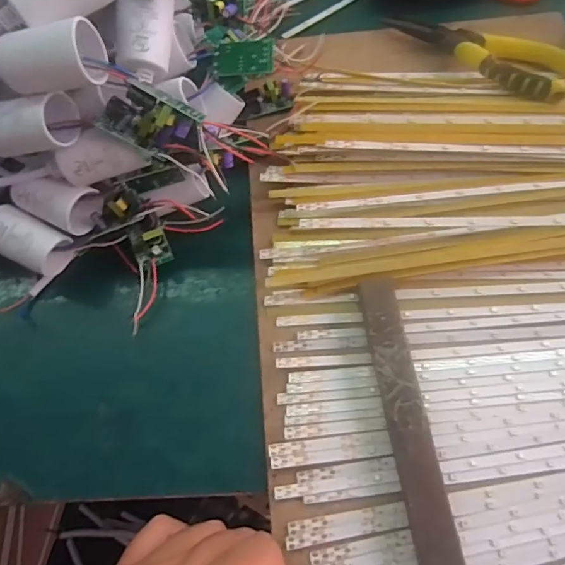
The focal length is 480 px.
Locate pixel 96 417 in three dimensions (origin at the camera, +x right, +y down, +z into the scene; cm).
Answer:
(-10.3, 7.4, 28.2)

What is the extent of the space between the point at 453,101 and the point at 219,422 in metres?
0.253

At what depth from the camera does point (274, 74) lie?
13.88 inches

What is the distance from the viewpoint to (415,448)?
0.239 metres

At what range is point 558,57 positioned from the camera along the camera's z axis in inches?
12.85

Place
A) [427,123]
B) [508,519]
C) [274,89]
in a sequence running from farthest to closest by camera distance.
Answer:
[274,89] → [427,123] → [508,519]

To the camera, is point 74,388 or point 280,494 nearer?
point 280,494

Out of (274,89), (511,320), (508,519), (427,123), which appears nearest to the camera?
(508,519)

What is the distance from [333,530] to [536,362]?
0.461 feet

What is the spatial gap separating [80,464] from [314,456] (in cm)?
12.6

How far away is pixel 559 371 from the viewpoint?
25.9 centimetres

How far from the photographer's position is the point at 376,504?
246mm

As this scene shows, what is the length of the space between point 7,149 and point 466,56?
11.74 inches

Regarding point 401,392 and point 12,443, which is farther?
point 12,443

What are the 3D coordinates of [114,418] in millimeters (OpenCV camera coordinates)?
(-93, 75, 282)

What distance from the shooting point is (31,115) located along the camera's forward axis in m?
0.236

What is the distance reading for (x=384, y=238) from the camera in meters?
0.291

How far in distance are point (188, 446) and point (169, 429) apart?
0.014m

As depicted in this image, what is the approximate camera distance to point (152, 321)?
0.299 m

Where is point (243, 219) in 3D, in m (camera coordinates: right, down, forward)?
(-0.026, -0.043, 0.319)

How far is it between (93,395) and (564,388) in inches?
10.35

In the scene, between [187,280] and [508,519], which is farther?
[187,280]

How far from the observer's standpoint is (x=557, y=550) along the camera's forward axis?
230 millimetres
